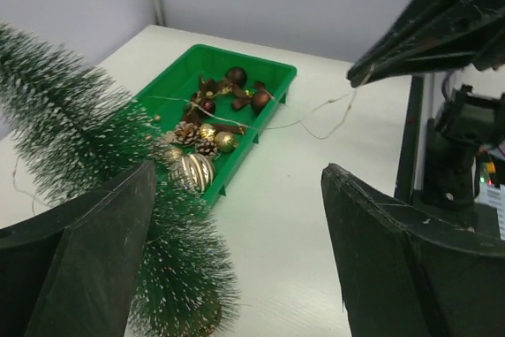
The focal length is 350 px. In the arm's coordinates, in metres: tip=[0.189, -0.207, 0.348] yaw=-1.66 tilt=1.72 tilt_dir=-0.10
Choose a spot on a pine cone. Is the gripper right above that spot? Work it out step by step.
Pine cone: at (205, 145)
Spot straight below the gripper: below the picture
Offset right in the picture ≈ -0.076 m
Offset up in the picture ≈ 0.318 m
Picture right, in the arm's axes = (cos(yaw), sin(yaw)) = (cos(-1.66), sin(-1.66)) = (-0.089, -0.996)
Picture up, in the arm's axes = (-sin(yaw), cos(yaw)) = (0.996, -0.089)
Move = offset right × picture right + offset up × picture up = -0.076 × (-0.089, -0.996) + 0.318 × (0.996, -0.089) = (0.323, 0.047) m
Goal = tip + move = (0.189, -0.207) + (0.323, 0.047) = (0.512, -0.160) m
Length of the move = √(0.323² + 0.047²) = 0.326 m
Lined up (within 0.02 m)? 0.326 ≥ 0.02, so no
